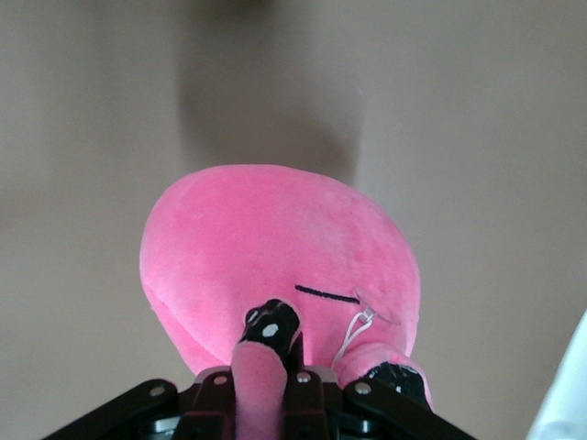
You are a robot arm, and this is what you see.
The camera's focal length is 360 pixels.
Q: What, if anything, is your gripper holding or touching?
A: A pink plush toy
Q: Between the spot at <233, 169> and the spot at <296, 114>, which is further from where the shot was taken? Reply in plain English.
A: Between the spot at <233, 169> and the spot at <296, 114>, the one that lies farther from the camera is the spot at <296, 114>.
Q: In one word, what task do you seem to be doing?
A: Grasping
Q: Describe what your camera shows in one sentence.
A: A pink plush toy with black patches and a small white string loop is at the black gripper, in front of a plain greyish-beige surface, with a pale object at the right edge.
